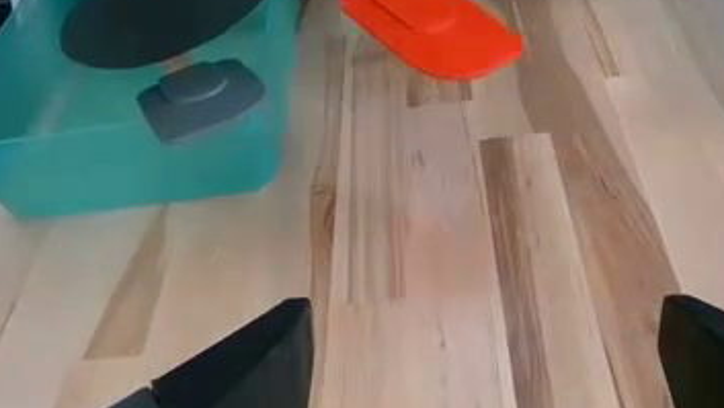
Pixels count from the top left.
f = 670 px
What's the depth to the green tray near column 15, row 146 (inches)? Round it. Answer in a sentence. The green tray near column 15, row 146 lies at roughly 15 inches from the camera.
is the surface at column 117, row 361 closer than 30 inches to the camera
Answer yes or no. yes
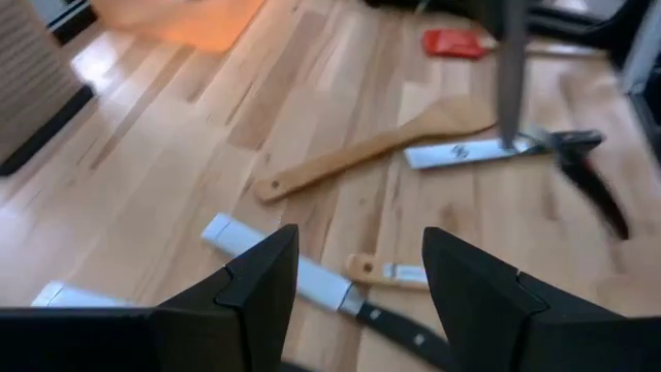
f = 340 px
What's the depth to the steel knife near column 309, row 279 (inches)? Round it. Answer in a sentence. The steel knife near column 309, row 279 lies at roughly 11 inches from the camera.
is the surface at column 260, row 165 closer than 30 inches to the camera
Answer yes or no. yes
